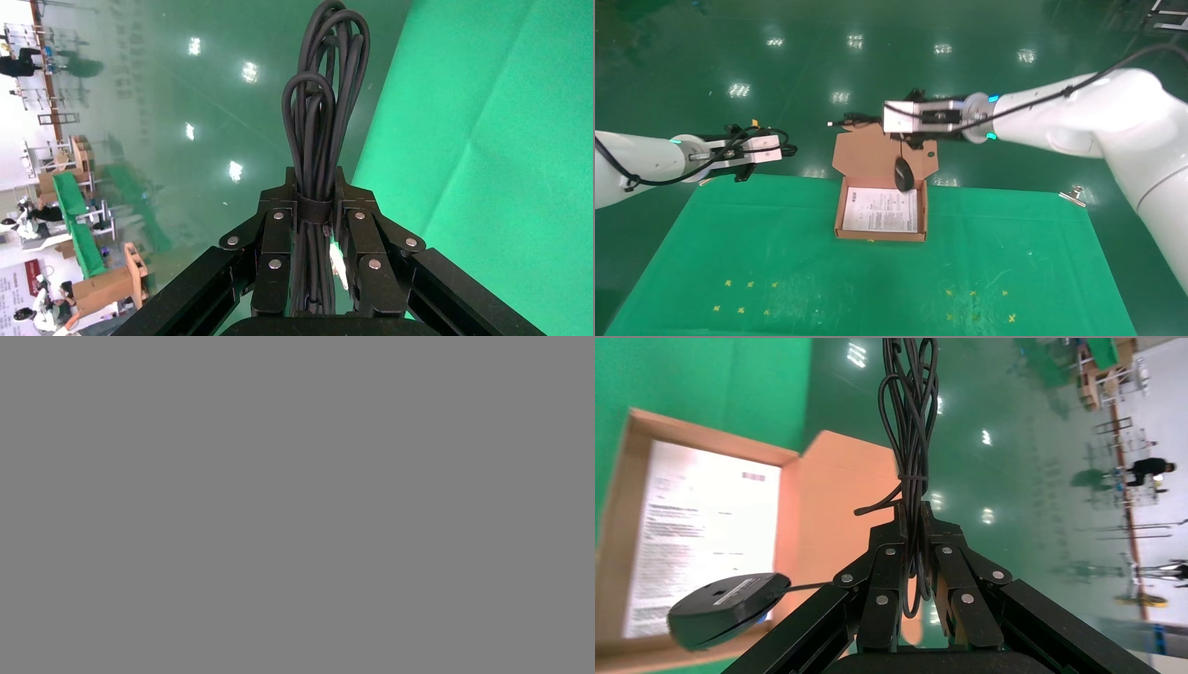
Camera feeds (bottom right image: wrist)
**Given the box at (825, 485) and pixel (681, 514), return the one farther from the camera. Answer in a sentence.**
Between the box at (825, 485) and pixel (681, 514), the one lying at greater depth is the box at (825, 485).

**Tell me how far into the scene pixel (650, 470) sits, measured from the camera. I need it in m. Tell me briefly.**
From the lens, pixel (650, 470) is about 0.347 m away.

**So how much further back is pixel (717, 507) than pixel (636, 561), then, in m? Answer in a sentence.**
Seen from the camera, pixel (717, 507) lies further off than pixel (636, 561) by about 0.066 m.

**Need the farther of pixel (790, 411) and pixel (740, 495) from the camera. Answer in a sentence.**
Between pixel (790, 411) and pixel (740, 495), the greater distance from the camera belongs to pixel (790, 411).

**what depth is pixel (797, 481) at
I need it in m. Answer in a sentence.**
In this image, the depth of pixel (797, 481) is roughly 0.440 m.

